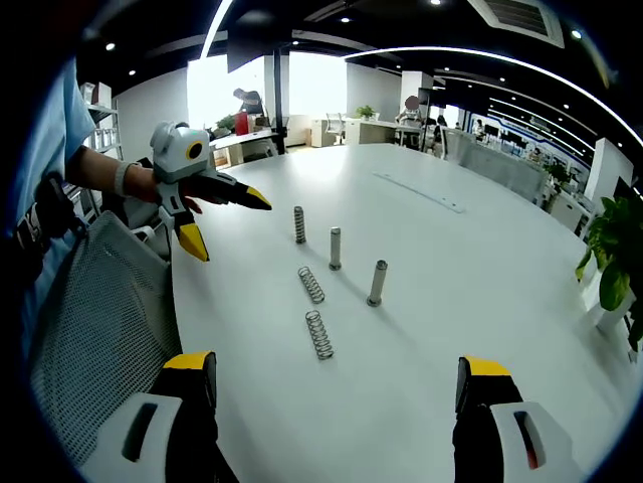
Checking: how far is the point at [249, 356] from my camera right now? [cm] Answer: 18.4 centimeters
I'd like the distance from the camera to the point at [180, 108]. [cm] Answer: 261.1 centimeters
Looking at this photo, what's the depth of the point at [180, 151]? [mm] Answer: 189 millimeters
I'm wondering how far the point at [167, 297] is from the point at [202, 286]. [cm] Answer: 7.9 centimeters
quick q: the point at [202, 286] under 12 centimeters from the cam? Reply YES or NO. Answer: NO
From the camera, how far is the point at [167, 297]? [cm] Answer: 25.4 centimeters
